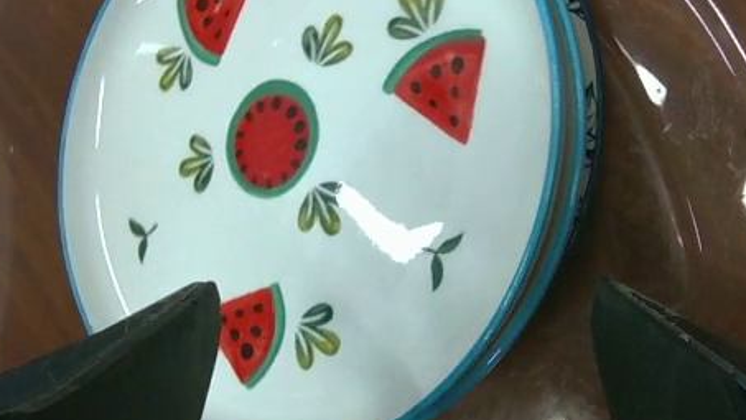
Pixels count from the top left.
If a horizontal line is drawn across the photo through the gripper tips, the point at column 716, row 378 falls below it.
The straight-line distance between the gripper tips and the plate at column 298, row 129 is 9.5 cm.
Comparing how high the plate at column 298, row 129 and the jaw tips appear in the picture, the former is higher.
